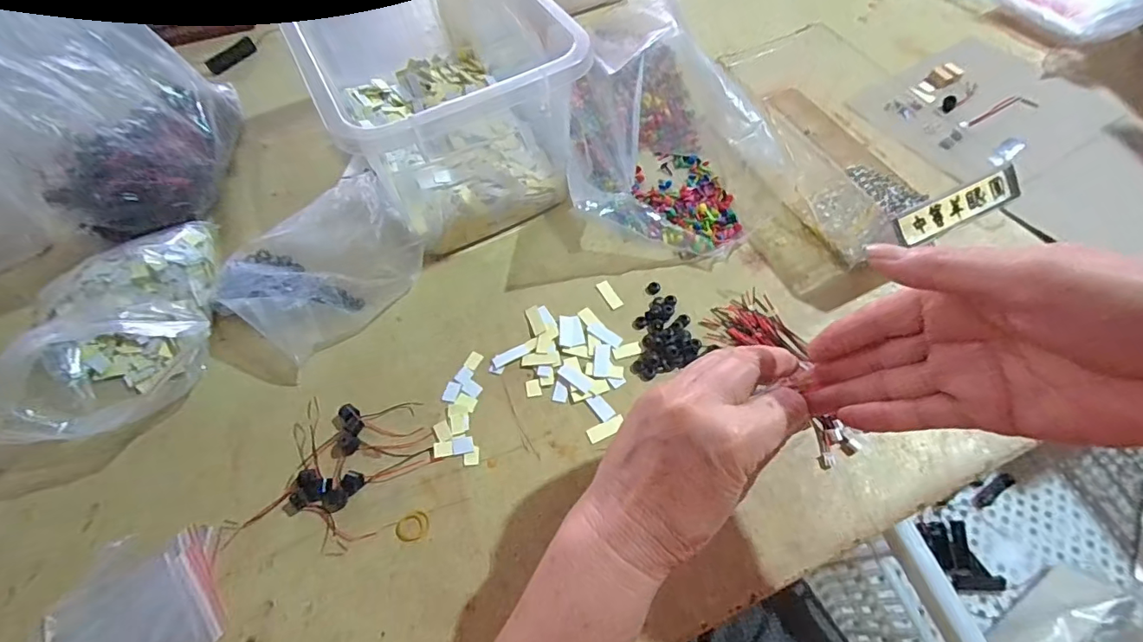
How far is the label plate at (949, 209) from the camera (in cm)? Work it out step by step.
Edges: (898, 236), (1017, 178)
True size ≈ 9.8 cm
Size in the image = √((1017 - 898)² + (236 - 178)²) = 132 px
Focal length ≈ 500 px
Depth = focal length · true size / size in the image = 500 · 9.8 / 132 = 37.1 cm
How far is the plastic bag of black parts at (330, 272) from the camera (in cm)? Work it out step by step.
Edges: (214, 356), (397, 209)
True size ≈ 19.2 cm
Size in the image = √((397 - 214)² + (356 - 209)²) = 235 px
Depth = focal length · true size / size in the image = 500 · 19.2 / 235 = 40.9 cm
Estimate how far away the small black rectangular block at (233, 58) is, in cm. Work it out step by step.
Edges: (209, 70), (254, 42)
True size ≈ 6.6 cm
Size in the image = √((254 - 209)² + (70 - 42)²) = 53 px
Depth = focal length · true size / size in the image = 500 · 6.6 / 53 = 62.3 cm
